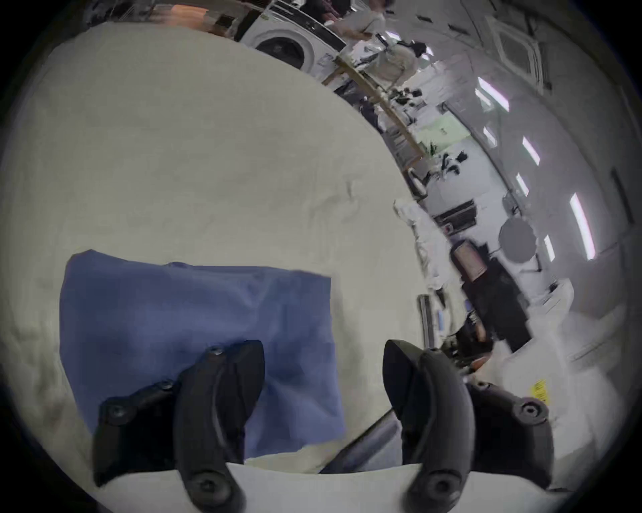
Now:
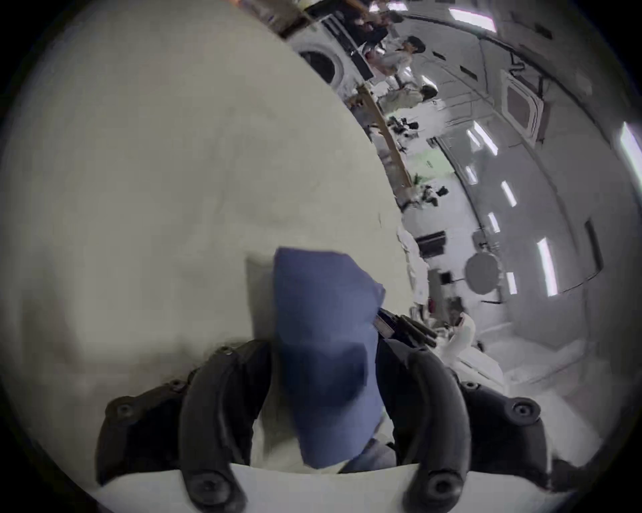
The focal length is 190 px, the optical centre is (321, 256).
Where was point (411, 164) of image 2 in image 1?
[424, 134]
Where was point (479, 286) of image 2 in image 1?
[516, 255]
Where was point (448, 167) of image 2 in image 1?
[464, 131]
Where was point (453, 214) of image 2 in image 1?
[479, 181]
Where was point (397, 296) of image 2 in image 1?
[386, 286]
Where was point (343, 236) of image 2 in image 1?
[232, 223]
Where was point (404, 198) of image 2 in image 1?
[425, 171]
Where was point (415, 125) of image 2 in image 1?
[419, 93]
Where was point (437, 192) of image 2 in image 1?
[457, 159]
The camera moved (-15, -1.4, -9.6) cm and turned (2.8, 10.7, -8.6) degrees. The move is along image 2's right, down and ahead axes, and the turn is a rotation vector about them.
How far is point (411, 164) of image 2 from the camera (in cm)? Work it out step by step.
Same point in image 1: (424, 134)
Lens distortion: too large to triangulate
Depth by eye: about 455.6 cm
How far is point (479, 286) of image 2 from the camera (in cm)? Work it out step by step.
Same point in image 1: (516, 255)
Lens distortion: too large to triangulate
Depth by eye: about 274.9 cm
